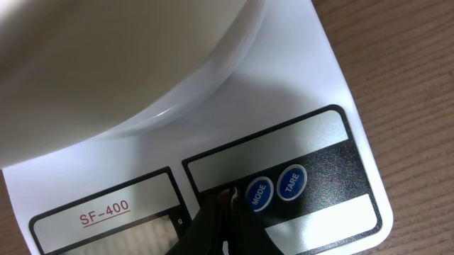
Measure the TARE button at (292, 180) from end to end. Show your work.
Physical size ≈ 1.5 cm
Endpoints: (283, 199), (300, 165)
Size in the image = √((300 - 283)² + (199 - 165)²) = 38 px
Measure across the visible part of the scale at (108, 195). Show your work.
Physical size ≈ 15.0 cm
Endpoints: (21, 231), (357, 111)
Size in the image = √((357 - 21)² + (231 - 111)²) = 357 px
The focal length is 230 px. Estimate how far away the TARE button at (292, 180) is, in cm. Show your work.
Distance from the camera = focal length × physical size / size in the image = 230 × 1.5 / 38 = 9.1 cm
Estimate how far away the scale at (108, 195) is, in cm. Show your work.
Distance from the camera = focal length × physical size / size in the image = 230 × 15.0 / 357 = 9.7 cm
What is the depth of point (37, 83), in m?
0.091
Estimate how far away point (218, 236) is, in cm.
7.7
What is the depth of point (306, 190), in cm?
9.3
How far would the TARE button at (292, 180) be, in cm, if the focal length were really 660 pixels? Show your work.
Distance from the camera = focal length × physical size / size in the image = 660 × 1.5 / 38 = 26.1 cm
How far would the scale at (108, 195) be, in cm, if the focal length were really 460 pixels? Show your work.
Distance from the camera = focal length × physical size / size in the image = 460 × 15.0 / 357 = 19.3 cm
